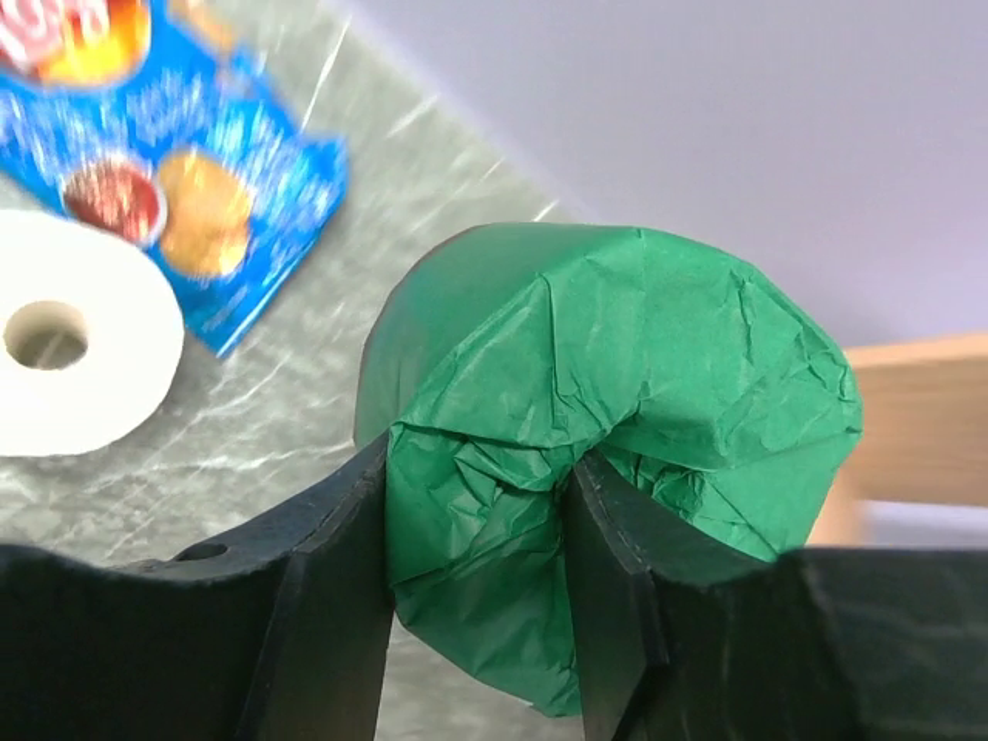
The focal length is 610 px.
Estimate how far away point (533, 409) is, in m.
0.116
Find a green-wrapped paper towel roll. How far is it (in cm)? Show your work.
Pixel: (533, 346)
Edge pixels: (389, 569), (771, 282)
Span in pixels = √((771 - 389)² + (569 - 282)²) = 478 px
Actual span ≈ 9.9 cm
Distance from the camera = focal length × actual span / span in pixels = 610 × 9.9 / 478 = 12.6 cm
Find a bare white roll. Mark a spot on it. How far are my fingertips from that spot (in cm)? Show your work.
Where the fingertips would meet: at (483, 442), depth ≈ 14.9 cm
Bare white roll: at (73, 277), depth ≈ 28.4 cm
Forward = object depth - fingertip depth = 28.4 - 14.9 = 13.5 cm
Right of the fingertips ≈ -19.9 cm
Down from the fingertips ≈ -6.1 cm
Straight-line distance = √(forward² + right² + down²) = √(13.5² + (-19.9)² + (-6.1)²) = 24.8 cm
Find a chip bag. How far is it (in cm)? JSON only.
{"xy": [145, 127], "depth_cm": 37.0}
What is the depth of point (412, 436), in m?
0.115
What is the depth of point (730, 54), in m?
0.419
